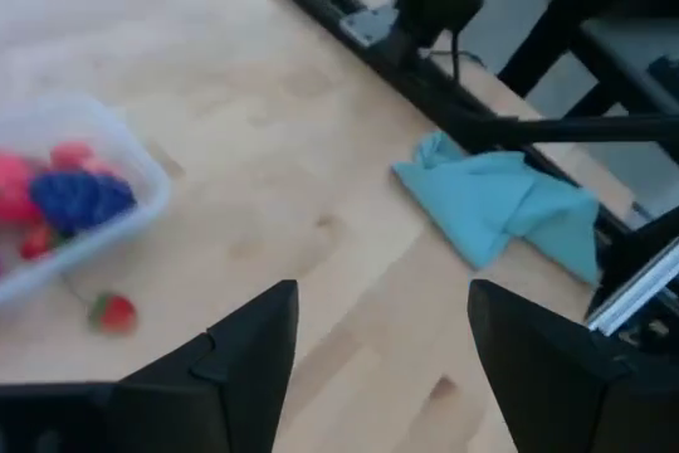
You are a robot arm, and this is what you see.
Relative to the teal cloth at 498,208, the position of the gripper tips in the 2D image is lower.
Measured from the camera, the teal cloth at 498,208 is 406 mm away.
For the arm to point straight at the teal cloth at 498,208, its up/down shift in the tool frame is 62 mm down.
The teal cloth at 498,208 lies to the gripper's right.
